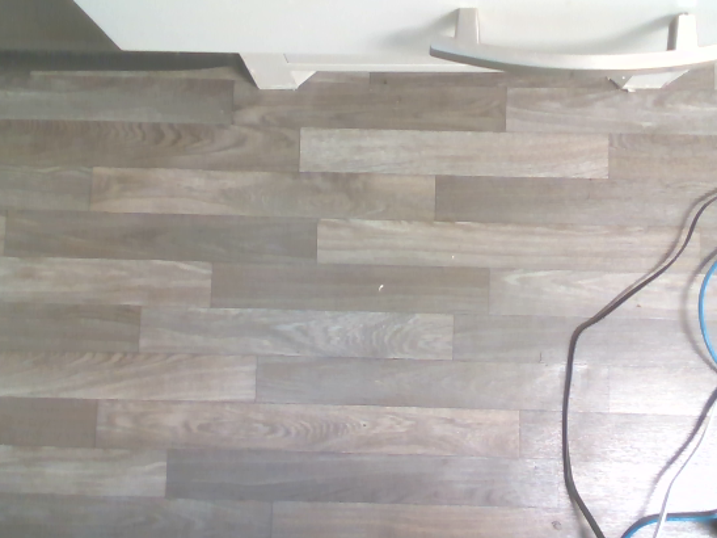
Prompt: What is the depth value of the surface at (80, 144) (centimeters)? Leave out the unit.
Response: 117.8

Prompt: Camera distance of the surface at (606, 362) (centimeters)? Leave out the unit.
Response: 111.7

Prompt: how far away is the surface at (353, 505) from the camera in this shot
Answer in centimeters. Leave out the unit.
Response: 112.3

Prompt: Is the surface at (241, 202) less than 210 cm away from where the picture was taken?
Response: Yep

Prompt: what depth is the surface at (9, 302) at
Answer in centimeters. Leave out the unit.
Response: 116.8

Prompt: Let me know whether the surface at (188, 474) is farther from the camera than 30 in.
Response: Yep

